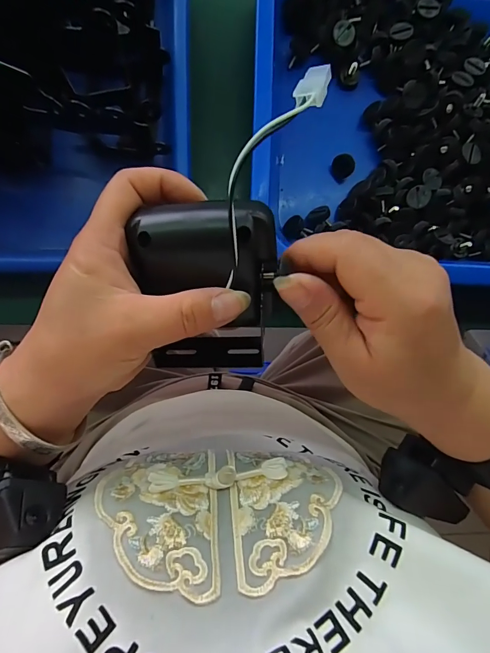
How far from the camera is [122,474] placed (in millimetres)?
218

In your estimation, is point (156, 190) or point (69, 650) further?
point (156, 190)

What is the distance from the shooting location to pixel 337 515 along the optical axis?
0.191 m

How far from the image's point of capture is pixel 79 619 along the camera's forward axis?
14.6 cm

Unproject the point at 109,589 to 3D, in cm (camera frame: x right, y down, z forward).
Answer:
(-5.6, 11.0, 15.9)

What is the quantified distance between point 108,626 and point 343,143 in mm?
325

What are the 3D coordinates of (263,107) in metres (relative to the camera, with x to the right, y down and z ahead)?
(0.012, -0.141, 0.245)

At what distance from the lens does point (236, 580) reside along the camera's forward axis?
0.583ft

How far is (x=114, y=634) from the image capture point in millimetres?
148

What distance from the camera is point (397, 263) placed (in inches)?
6.58

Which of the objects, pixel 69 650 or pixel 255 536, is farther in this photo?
pixel 255 536

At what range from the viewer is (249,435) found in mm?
281

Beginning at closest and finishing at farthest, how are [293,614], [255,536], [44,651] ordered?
[44,651] < [293,614] < [255,536]

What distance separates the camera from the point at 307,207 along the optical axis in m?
0.287

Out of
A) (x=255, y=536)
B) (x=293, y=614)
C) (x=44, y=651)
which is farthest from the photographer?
(x=255, y=536)

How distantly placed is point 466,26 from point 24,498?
1.434 ft

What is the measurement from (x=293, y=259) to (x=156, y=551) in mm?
152

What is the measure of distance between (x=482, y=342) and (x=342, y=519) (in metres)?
1.075

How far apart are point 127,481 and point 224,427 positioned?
0.319 ft

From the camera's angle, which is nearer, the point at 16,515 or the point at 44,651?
the point at 44,651

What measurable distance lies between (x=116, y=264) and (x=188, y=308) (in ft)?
0.128

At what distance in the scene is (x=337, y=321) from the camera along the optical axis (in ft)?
0.579

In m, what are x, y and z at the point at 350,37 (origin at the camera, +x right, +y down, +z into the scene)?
(0.077, -0.211, 0.277)
